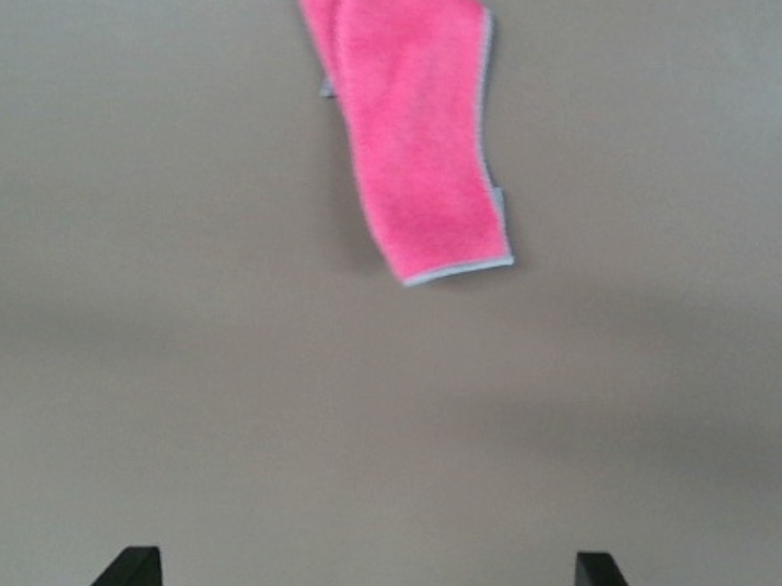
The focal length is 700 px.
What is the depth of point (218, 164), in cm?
48.4
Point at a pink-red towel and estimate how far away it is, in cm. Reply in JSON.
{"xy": [400, 35], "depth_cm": 43.9}
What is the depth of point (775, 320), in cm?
51.1
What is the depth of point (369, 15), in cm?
43.5
